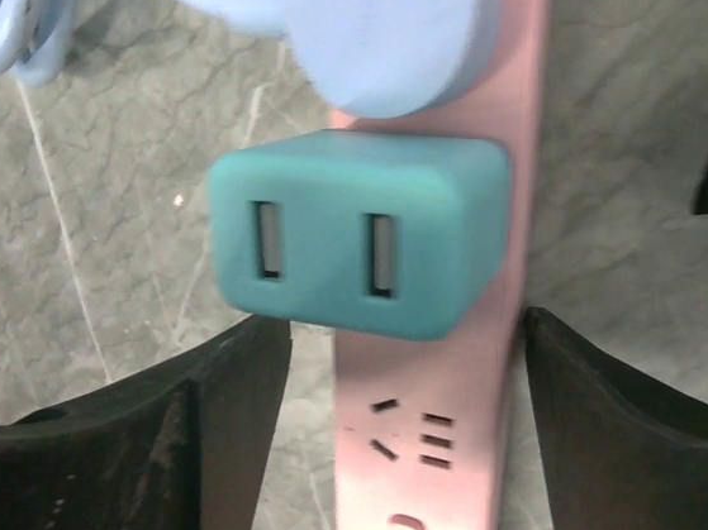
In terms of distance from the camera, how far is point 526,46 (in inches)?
3.92

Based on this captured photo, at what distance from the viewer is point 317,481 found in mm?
197

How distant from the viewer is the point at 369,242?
0.263 feet

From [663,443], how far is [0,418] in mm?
264

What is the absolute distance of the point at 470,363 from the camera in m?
0.13

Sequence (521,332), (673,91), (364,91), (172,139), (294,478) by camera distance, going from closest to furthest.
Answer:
(364,91)
(673,91)
(521,332)
(172,139)
(294,478)

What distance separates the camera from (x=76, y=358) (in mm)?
220

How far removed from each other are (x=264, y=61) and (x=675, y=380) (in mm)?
142

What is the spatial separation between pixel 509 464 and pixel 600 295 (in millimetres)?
63

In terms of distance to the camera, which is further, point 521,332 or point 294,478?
point 294,478

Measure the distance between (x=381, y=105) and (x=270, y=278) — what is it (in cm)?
3.5

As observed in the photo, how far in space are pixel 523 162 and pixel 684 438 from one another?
0.07m

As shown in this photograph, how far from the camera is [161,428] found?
0.269 ft

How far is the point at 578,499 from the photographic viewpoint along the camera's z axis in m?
0.09

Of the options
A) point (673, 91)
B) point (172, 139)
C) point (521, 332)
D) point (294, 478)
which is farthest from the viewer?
point (294, 478)

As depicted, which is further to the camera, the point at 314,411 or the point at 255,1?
the point at 314,411

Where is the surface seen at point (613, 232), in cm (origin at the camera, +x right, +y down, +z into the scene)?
(6.6, -0.8, 13.2)

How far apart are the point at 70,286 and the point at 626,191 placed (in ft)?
0.61

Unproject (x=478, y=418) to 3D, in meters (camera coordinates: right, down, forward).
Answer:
(0.031, 0.037, 0.133)

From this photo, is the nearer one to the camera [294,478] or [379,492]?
[379,492]

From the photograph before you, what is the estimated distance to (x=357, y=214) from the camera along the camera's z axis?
0.08 metres

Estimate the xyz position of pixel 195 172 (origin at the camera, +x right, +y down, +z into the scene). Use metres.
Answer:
(-0.047, -0.028, 0.173)

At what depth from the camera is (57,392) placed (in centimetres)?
23.0
